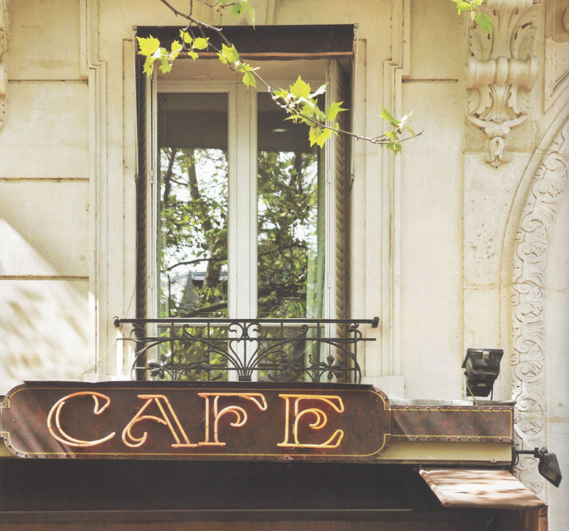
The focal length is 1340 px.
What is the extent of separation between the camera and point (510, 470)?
10.4m

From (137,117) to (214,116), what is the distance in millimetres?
773

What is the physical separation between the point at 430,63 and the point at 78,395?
4.00 m

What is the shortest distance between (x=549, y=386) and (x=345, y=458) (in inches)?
75.5

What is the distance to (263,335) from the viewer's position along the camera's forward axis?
11227 mm

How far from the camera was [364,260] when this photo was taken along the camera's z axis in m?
11.0

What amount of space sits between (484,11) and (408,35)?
79 cm

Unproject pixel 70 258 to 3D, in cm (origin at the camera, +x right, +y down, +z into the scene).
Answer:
(-176, -6, 1105)

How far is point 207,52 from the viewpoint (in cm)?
1095

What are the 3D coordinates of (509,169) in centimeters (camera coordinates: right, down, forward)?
(184, -79, 1095)

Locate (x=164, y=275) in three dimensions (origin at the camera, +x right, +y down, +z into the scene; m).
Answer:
(-1.03, 0.08, 11.50)

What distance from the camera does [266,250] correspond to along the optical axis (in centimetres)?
1152

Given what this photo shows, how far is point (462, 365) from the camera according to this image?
34.3ft

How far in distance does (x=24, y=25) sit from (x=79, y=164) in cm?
128

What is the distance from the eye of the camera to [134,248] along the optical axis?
36.2 ft

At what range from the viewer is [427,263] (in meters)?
11.0

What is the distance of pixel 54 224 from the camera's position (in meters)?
11.1

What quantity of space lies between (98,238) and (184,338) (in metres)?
1.26
